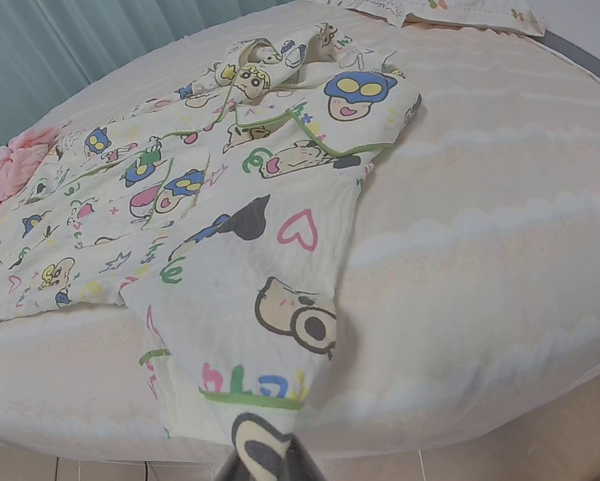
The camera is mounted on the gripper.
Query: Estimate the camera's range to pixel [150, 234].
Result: Approximately 16.7 centimeters.
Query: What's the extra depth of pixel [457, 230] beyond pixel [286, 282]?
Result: Approximately 2.7 centimeters.
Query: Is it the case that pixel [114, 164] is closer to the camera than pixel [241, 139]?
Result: No.
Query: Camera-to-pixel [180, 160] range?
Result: Approximately 22.3 centimeters.
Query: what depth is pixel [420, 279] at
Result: Approximately 12.7 centimeters.
